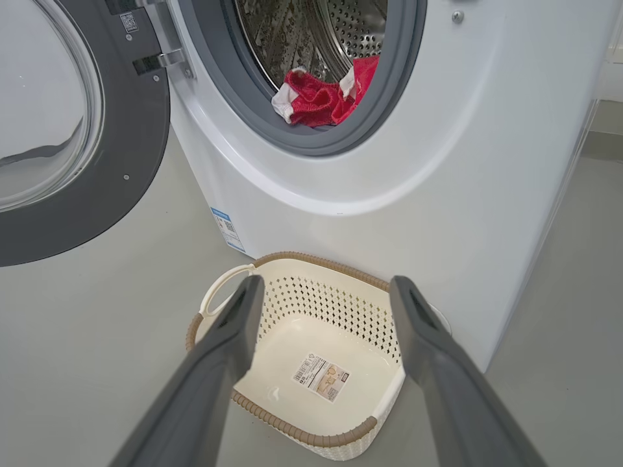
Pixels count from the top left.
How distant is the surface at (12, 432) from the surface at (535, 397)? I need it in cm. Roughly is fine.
80 cm.

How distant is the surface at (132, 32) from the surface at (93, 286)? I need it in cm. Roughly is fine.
60 cm.

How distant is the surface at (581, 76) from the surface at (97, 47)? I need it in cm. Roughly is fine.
49 cm.

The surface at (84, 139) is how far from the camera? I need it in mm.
421 mm.

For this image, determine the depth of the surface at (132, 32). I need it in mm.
405 mm.

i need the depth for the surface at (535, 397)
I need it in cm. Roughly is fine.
41 cm.

